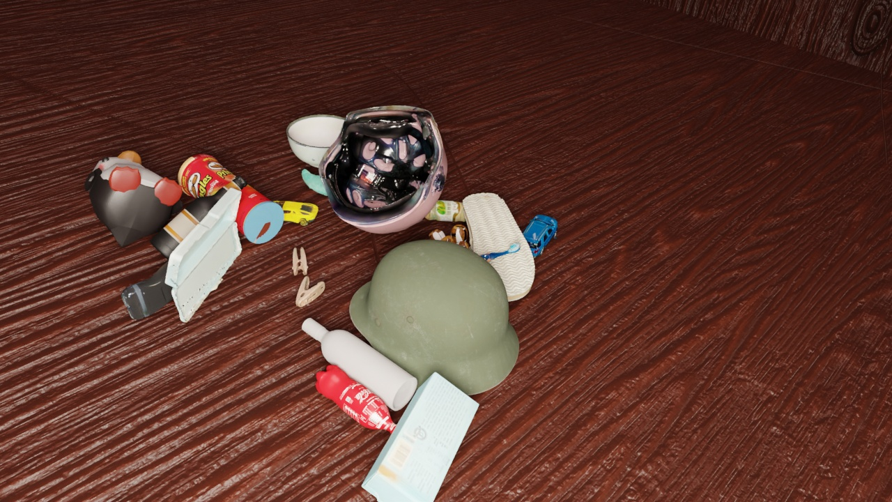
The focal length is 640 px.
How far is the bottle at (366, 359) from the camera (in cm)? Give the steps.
Opposite edges: (304, 320), (410, 399)
Real size across the view ~ 18.8 cm
Apparent size = sqrt((410 - 304)**2 + (399 - 320)**2) = 132 px
Distance = focal length * real size / apparent size = 640 * 18.8 / 132 = 91.2 cm
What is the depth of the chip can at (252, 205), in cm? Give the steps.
Opposite edges: (183, 162), (277, 233)
Real size across the view ~ 21.6 cm
Apparent size = sqrt((277 - 183)**2 + (233 - 162)**2) = 118 px
Distance = focal length * real size / apparent size = 640 * 21.6 / 118 = 117.2 cm
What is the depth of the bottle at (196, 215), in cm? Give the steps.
Opposite edges: (158, 251), (238, 177)
Real size across the view ~ 18.3 cm
Apparent size = sqrt((238 - 158)**2 + (251 - 177)**2) = 109 px
Distance = focal length * real size / apparent size = 640 * 18.3 / 109 = 107.4 cm
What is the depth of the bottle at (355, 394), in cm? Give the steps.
Opposite edges: (317, 372), (394, 429)
Real size across the view ~ 12.7 cm
Apparent size = sqrt((394 - 317)**2 + (429 - 372)**2) = 96 px
Distance = focal length * real size / apparent size = 640 * 12.7 / 96 = 84.7 cm
